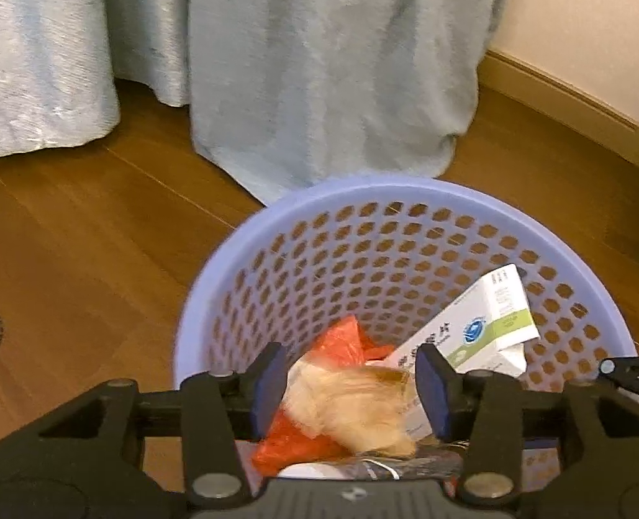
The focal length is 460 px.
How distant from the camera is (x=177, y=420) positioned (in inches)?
3.55

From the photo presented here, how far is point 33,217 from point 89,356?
0.22 m

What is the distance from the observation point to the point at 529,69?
2.420ft

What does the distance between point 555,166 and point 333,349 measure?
1.787ft

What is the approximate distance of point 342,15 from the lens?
1.328ft

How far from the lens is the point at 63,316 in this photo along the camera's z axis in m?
0.43

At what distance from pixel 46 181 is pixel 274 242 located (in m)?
0.45

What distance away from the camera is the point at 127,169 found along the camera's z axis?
565 mm

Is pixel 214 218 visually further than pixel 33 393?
Yes

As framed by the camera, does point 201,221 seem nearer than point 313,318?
No

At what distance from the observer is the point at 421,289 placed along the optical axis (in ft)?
1.10

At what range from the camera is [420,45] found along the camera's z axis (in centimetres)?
43.7

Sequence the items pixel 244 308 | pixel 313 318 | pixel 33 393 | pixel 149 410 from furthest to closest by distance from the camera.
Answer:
1. pixel 33 393
2. pixel 313 318
3. pixel 244 308
4. pixel 149 410

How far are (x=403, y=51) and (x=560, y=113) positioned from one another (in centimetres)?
46.0

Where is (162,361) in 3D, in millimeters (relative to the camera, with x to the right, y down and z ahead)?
(-147, 95, 411)

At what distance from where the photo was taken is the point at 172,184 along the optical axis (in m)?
0.56

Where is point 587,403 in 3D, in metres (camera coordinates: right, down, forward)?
(0.053, 0.030, 0.080)

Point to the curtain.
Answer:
[340,31]
